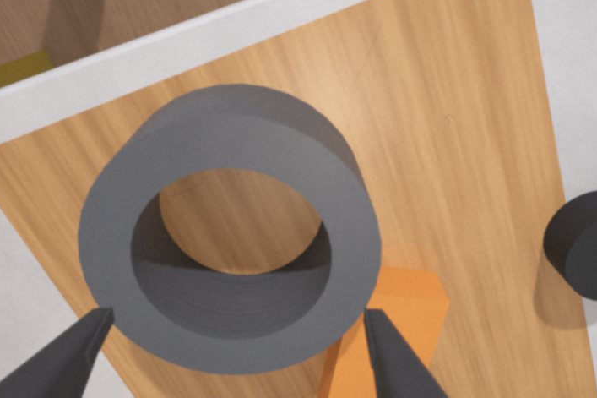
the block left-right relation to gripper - right
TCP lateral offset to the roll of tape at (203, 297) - left 27 mm
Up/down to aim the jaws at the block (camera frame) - down
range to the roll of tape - 228 mm
